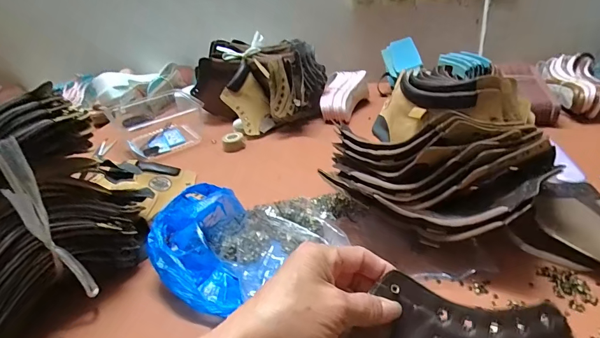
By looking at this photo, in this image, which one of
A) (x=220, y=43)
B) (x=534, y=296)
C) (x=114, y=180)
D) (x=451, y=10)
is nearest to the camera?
(x=534, y=296)

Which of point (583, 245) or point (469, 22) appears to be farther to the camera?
point (469, 22)

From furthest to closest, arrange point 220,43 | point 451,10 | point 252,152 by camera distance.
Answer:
1. point 451,10
2. point 220,43
3. point 252,152

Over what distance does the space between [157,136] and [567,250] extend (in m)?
0.858

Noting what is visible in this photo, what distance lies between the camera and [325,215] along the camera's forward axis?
553 mm

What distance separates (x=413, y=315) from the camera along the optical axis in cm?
24.9

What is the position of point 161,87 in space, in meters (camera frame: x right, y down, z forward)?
(-0.431, -0.253, 1.132)

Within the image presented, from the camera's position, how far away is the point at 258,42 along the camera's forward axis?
887mm

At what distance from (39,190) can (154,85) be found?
746 millimetres

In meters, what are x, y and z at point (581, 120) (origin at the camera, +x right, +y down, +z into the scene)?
(0.564, -0.096, 0.729)

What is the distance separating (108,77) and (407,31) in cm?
92.1

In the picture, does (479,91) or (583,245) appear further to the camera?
(479,91)

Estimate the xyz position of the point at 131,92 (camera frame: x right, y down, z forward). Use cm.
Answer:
(-49.6, -22.4, 107.1)

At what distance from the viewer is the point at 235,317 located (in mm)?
211

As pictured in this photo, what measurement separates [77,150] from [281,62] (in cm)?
45.4

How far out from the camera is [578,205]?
0.476 meters

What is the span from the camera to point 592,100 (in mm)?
688

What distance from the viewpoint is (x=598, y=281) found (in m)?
0.403

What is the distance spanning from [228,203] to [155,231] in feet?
0.388

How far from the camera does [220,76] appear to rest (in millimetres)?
886

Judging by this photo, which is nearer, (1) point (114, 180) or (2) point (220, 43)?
(1) point (114, 180)

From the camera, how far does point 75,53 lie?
1.165 m

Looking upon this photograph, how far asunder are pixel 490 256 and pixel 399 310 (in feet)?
0.873
